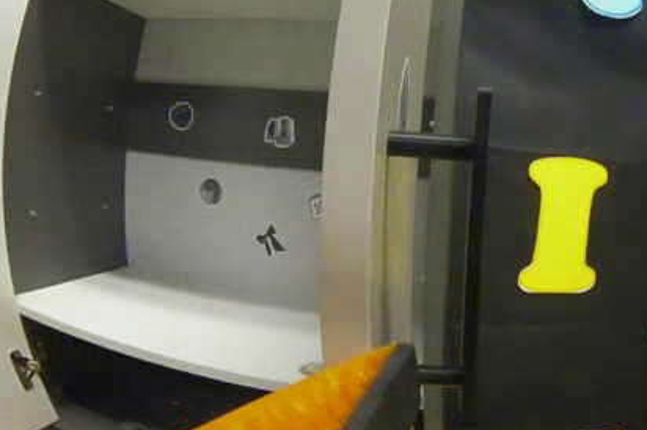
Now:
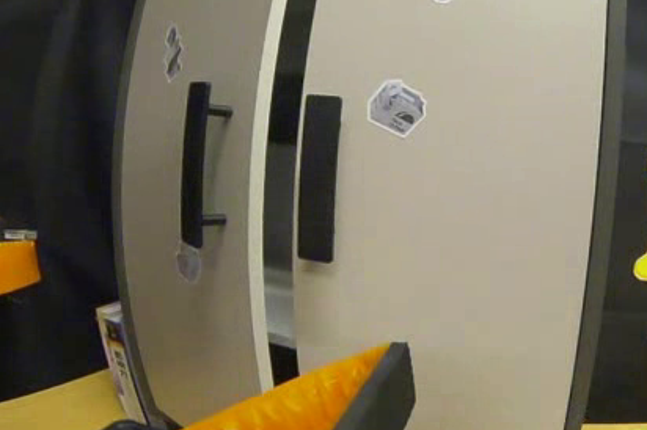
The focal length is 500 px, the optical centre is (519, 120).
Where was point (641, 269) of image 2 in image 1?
[526, 280]
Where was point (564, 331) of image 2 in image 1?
hidden
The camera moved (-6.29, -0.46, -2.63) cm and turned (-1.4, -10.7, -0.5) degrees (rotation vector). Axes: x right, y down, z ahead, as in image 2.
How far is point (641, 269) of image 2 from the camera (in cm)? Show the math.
In image 1: (526, 280)
Lens distortion: too large to triangulate
Depth ≈ 95.8 cm
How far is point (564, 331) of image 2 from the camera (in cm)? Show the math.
In image 1: hidden, so can't triangulate
Depth ≈ 34.8 cm
